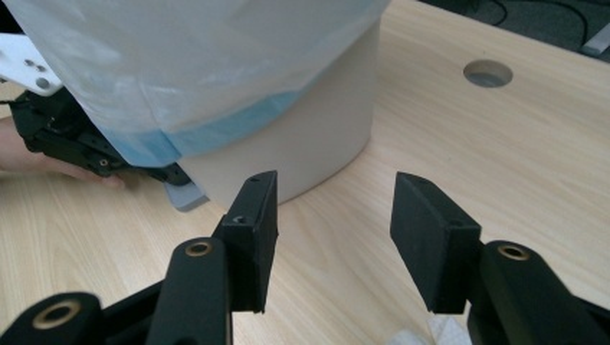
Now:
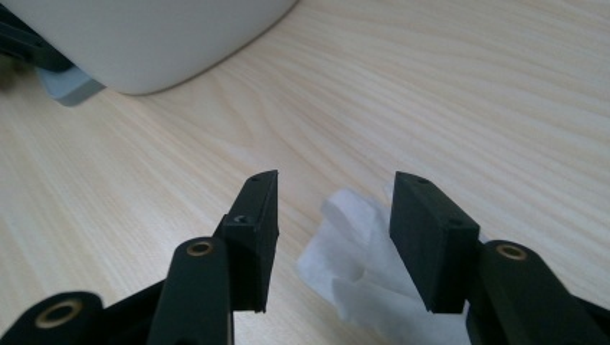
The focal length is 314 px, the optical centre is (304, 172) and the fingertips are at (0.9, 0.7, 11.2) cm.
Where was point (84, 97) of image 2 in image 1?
[194, 206]
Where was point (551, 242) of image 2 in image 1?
out of view
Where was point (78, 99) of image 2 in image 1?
[190, 208]
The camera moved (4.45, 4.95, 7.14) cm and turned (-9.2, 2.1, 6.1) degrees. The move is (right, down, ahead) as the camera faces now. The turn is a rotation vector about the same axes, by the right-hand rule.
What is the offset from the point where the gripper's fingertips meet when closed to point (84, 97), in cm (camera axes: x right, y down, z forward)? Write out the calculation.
Same point in image 1: (194, 206)
Lens distortion: small
Corrected for the turn = (194, 206) rotated by (9.2, -2.1, -6.1) degrees = (183, 168)
Shift in x = 183 - 84 = 99 px
Pixels from centre = 183 - 304 = -121 px
Depth = (focal length * move right - pixels from centre * move ahead) / shift = (314 * 4.45 - (-121) * 7.14) / 99 = (1397.3 - (-863.94)) / 99 = 2261.24 / 99 = 22.8 cm
Right of the camera: about -16.2 cm
Down from the camera: about -5.5 cm
Offset = (right, down, depth) - fingertips = (-16.2, -5.5, 22.8) - (0.9, 0.7, 11.2) = (-17.1, -6.2, 11.6) cm
Between the fingers? no
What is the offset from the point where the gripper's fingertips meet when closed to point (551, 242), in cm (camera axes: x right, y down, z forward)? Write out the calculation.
Same point in image 1: out of view, so can't triangulate
Depth: about 13.2 cm
Right of the camera = (x - centre x) * depth / focal length = (551 - 304) * 13.2 / 314 = 10.4 cm
Down from the camera = (y - centre y) * depth / focal length = (242 - 172) * 13.2 / 314 = 2.9 cm
Offset = (right, down, depth) - fingertips = (10.4, 2.9, 13.2) - (0.9, 0.7, 11.2) = (9.5, 2.2, 2.0) cm
Between the fingers? no
